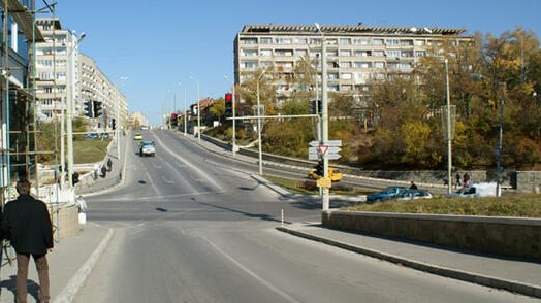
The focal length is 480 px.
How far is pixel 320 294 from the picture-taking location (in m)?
8.18

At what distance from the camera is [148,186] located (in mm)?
45207

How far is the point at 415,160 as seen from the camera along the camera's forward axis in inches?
2025

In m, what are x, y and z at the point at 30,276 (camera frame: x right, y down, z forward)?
(-4.77, 2.49, 9.18)

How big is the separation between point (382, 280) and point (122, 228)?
55.7 ft

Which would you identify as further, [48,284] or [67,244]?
[67,244]

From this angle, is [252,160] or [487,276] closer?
[487,276]

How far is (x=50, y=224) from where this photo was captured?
6.59 m

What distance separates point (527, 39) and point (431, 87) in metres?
11.9

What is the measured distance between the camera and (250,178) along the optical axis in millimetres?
50063

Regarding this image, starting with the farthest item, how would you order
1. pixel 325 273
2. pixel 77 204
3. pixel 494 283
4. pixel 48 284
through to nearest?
pixel 77 204 > pixel 325 273 > pixel 494 283 > pixel 48 284

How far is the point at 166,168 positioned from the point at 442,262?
2002 inches

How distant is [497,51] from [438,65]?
22.1ft

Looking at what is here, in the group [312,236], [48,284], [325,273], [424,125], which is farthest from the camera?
[424,125]

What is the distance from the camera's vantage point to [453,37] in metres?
67.0

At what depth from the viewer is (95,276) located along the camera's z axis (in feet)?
33.8

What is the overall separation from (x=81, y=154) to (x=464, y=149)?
48.8 m

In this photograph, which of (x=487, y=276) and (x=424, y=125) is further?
(x=424, y=125)

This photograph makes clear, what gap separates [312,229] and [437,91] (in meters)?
48.1

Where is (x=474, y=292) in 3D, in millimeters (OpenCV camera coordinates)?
(3459, 2398, 8227)

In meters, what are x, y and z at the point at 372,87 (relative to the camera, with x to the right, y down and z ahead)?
(14.48, -9.20, 69.04)

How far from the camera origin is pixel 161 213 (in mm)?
29811

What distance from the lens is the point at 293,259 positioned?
41.2ft
